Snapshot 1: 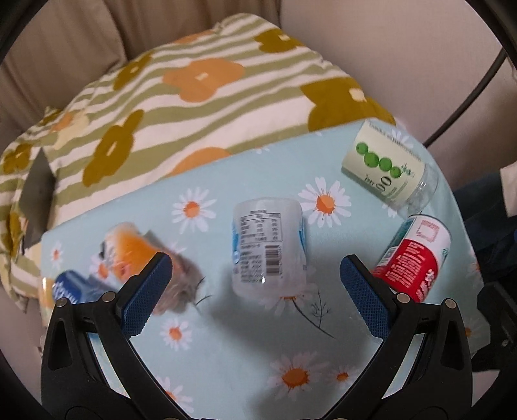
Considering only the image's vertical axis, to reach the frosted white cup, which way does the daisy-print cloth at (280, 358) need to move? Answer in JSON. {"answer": "up"}
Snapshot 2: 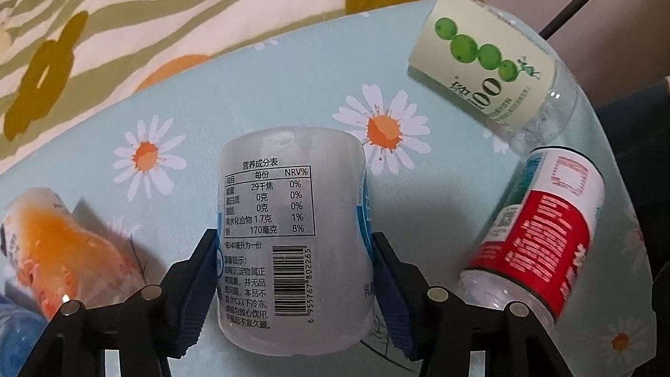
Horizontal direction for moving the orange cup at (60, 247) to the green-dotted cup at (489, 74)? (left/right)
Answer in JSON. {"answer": "right"}
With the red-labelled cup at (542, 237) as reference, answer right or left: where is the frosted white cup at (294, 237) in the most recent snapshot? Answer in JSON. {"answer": "left"}
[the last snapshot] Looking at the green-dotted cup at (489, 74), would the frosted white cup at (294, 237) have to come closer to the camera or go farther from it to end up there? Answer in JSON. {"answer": "farther"}
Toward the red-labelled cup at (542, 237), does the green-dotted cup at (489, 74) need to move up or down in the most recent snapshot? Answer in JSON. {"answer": "down"}
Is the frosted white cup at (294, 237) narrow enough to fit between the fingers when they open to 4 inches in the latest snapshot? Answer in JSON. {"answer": true}
